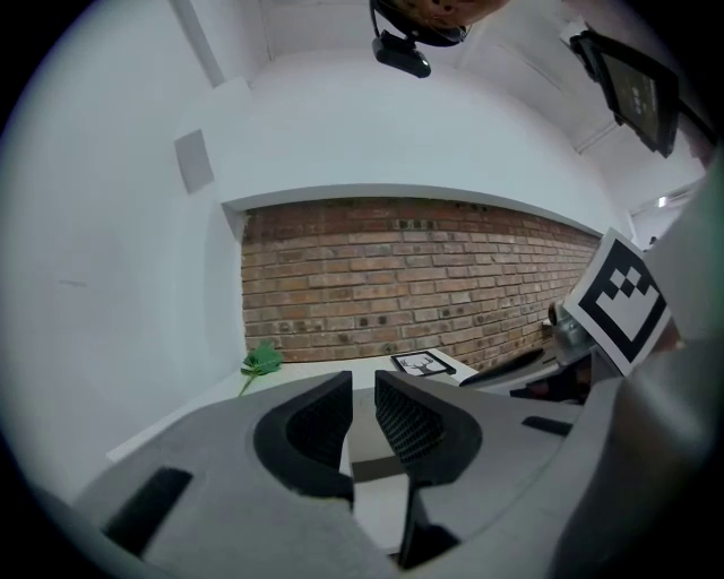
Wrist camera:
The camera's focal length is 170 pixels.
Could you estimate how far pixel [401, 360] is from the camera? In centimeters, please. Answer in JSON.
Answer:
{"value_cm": 57.2}
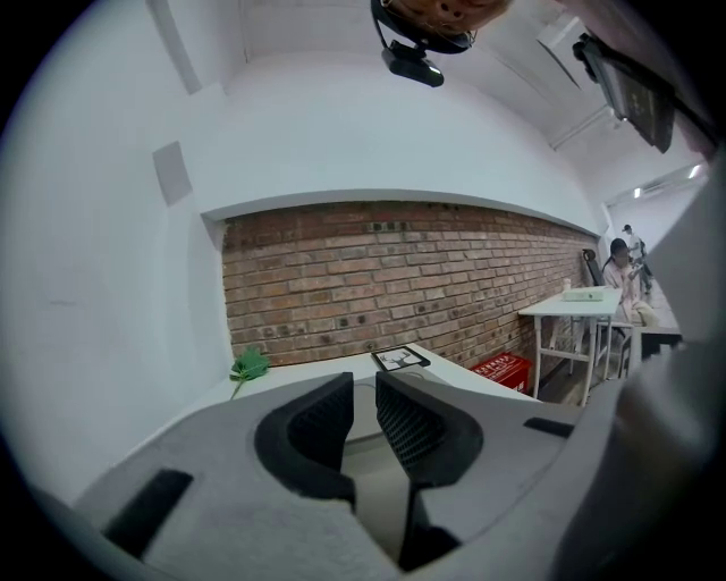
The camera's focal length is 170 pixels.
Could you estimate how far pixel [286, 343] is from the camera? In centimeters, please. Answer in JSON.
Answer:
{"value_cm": 66.4}
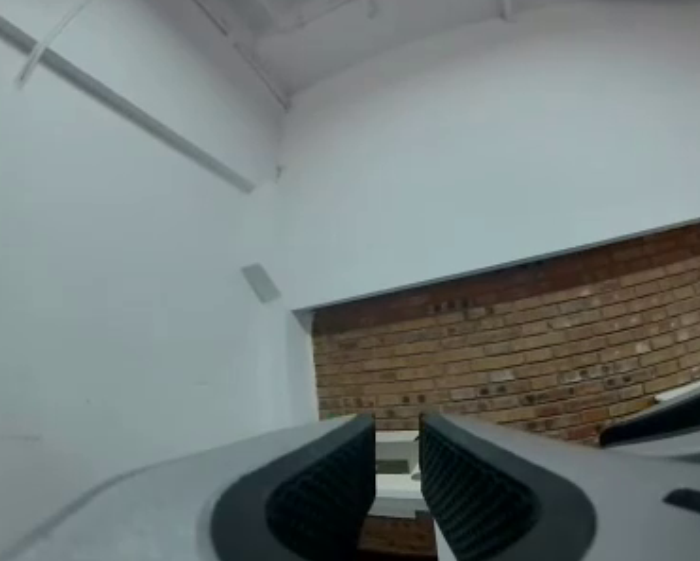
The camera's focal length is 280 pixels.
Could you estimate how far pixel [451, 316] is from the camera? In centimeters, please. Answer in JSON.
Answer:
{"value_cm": 125.5}
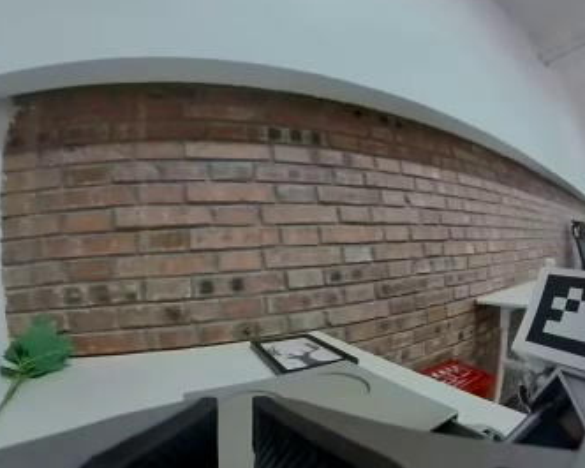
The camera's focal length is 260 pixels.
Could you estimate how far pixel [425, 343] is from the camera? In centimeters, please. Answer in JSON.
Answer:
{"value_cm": 90.7}
